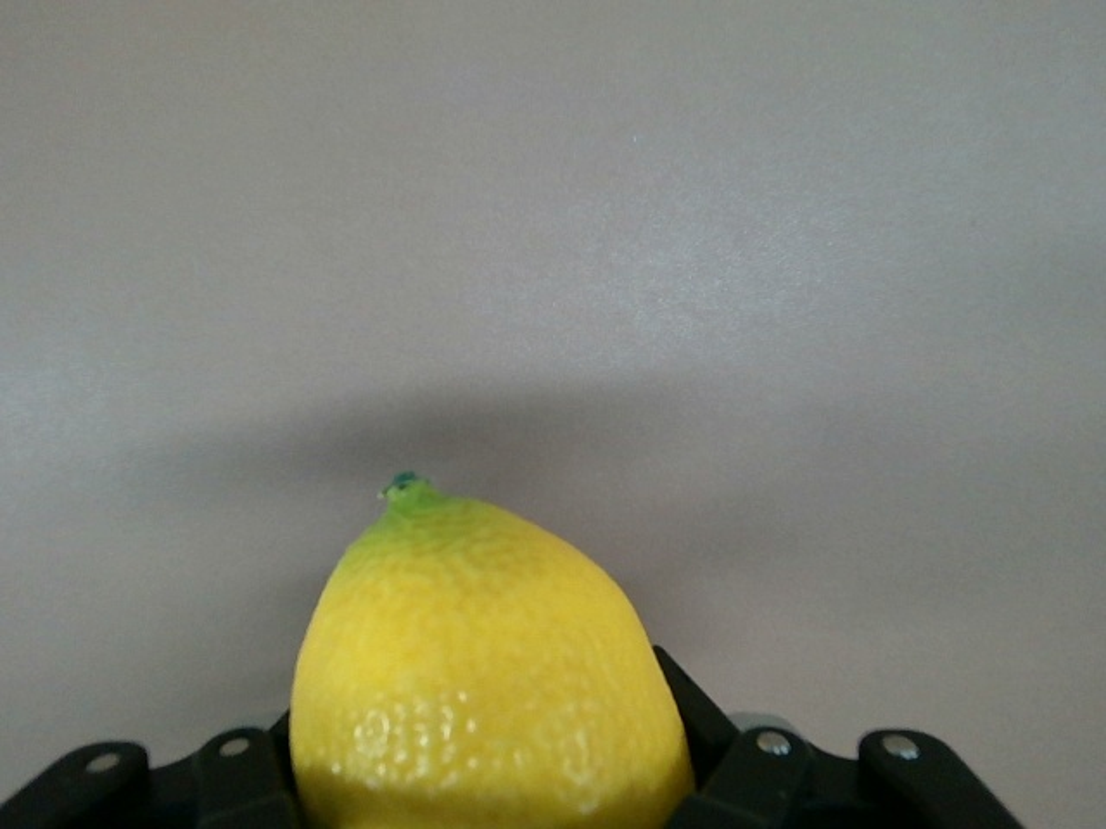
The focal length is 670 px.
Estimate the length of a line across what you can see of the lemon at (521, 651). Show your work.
Actual size: about 5.7 cm
Endpoints: (301, 651), (650, 651)
Size in the image = 650 - 301 = 349 px
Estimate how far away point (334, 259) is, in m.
0.25
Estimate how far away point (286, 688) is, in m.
0.26
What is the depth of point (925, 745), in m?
0.10
